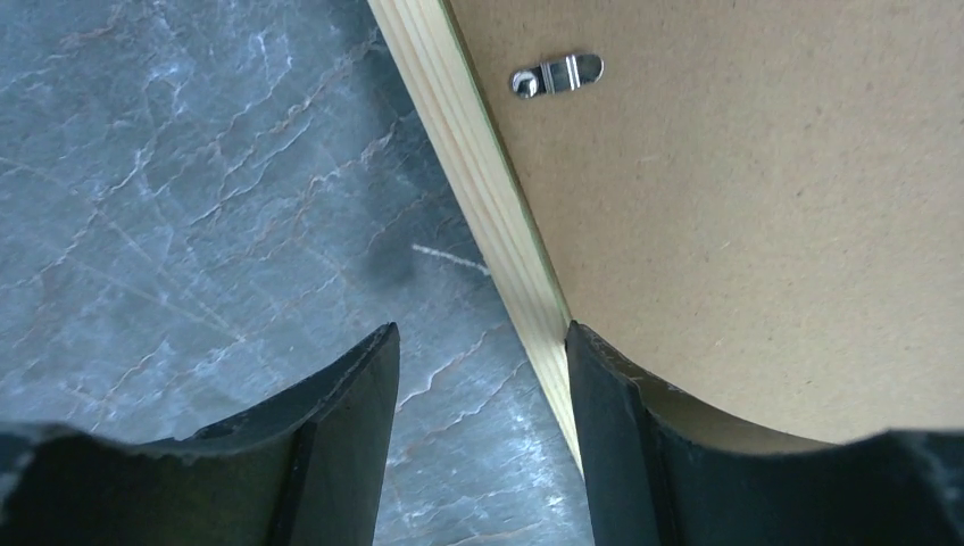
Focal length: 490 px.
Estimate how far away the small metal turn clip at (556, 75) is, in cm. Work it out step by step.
True size ≈ 2.4 cm
Endpoints: (510, 87), (603, 64)
Size in the image = √((603 - 510)² + (87 - 64)²) = 96 px
Depth = focal length × true size / size in the image = 490 × 2.4 / 96 = 12.2 cm
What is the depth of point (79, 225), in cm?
15.6
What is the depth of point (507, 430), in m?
0.201
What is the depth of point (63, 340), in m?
0.177
